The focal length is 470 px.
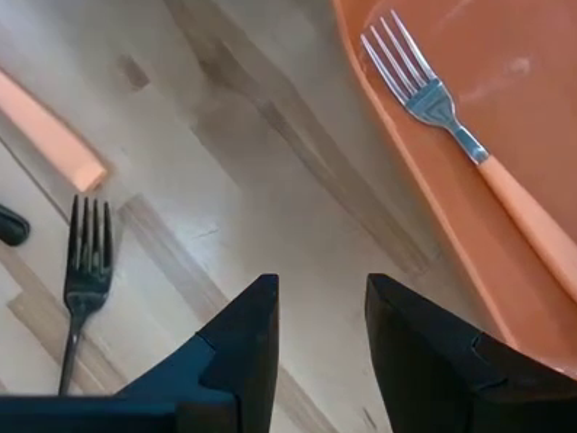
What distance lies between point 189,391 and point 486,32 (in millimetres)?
262

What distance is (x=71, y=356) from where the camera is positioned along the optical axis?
266 mm

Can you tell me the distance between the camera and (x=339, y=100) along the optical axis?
263 millimetres

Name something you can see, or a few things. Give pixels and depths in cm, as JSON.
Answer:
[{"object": "black fork", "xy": [85, 270], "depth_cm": 26.3}]

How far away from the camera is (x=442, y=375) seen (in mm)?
70

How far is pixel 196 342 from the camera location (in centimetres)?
7.2

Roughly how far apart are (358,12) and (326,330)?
172mm

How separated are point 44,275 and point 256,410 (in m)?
0.240

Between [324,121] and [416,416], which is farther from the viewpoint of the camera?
[324,121]

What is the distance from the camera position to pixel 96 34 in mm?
265

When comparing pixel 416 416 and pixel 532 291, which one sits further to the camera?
pixel 532 291

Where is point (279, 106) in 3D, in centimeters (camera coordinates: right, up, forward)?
(-0.5, 6.1, 26.4)

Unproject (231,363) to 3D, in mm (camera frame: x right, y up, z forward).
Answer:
(-8, -20, 65)

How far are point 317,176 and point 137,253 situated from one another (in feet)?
0.358

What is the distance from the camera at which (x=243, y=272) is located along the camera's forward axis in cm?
26.5

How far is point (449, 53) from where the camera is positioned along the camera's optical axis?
0.258m

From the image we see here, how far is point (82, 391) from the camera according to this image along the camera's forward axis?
10.51 inches
